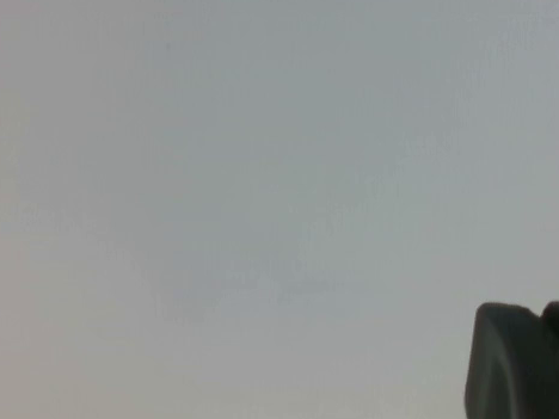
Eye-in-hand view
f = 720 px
Prompt: The point at (109, 288) — depth, in inches?
Response: It's 22.6in away.

Prompt: The point at (493, 112) — depth, in inches?
Response: It's 22.2in away.

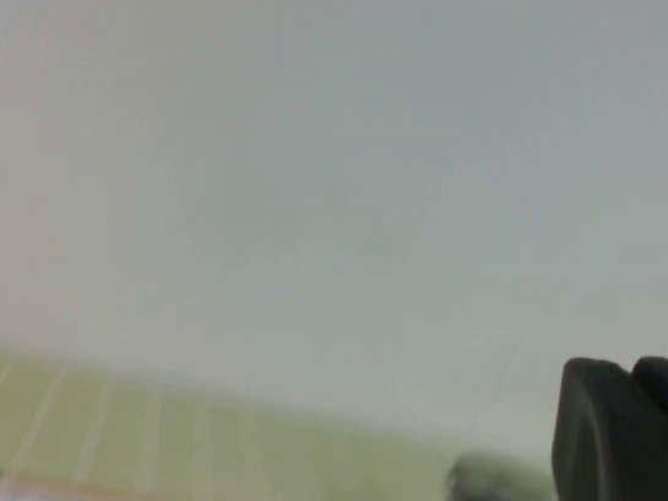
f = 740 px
Prompt: The point at (154, 278) — depth, in inches?
Response: It's 29.1in away.

Prompt: The point at (347, 44) — depth, in inches?
Response: It's 26.7in away.

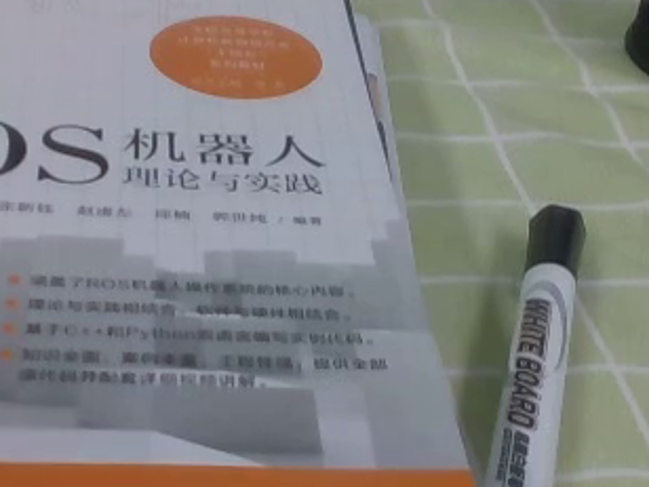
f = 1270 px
Prompt: The point at (641, 439) — depth, in inches?
Response: It's 12.9in away.

Prompt: The point at (7, 218) — depth, in inches?
Response: It's 12.5in away.

